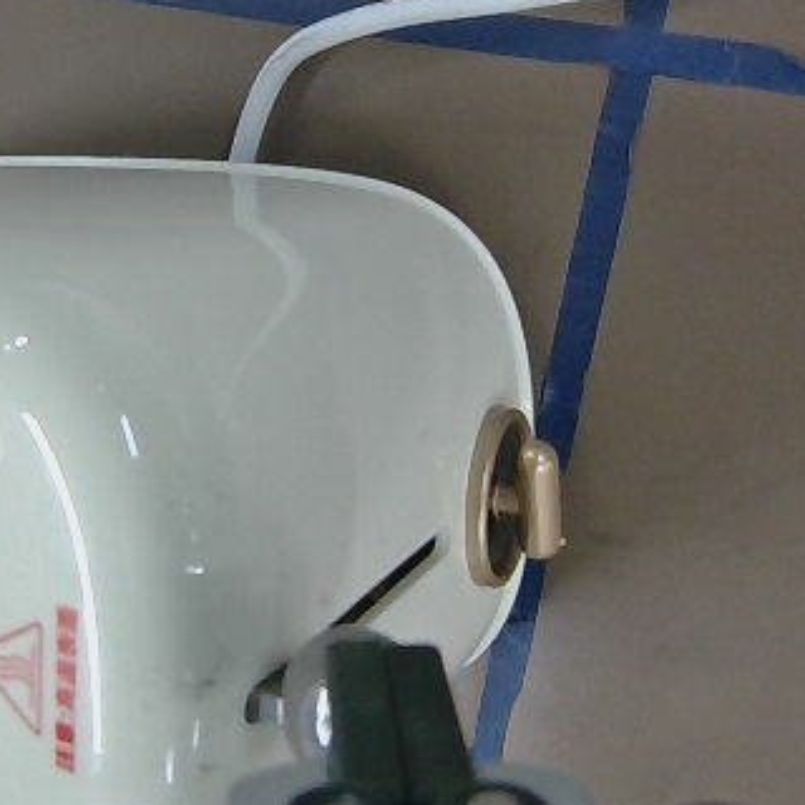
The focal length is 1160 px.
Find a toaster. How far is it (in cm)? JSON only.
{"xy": [187, 413], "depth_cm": 16.4}
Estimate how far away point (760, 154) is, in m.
0.262
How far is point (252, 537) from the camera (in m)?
0.166
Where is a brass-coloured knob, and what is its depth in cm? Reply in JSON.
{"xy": [511, 496], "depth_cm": 25.0}
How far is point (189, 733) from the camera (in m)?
0.156
